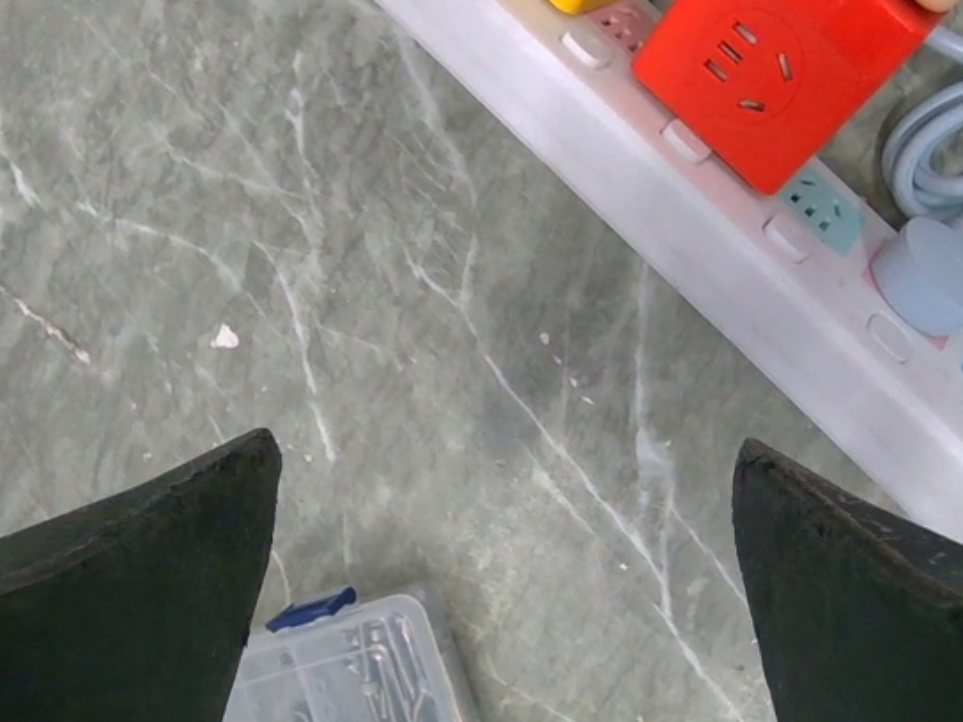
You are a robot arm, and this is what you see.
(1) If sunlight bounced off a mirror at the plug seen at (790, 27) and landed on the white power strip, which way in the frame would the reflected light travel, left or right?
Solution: right
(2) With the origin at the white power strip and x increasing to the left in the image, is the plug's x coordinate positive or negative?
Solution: positive
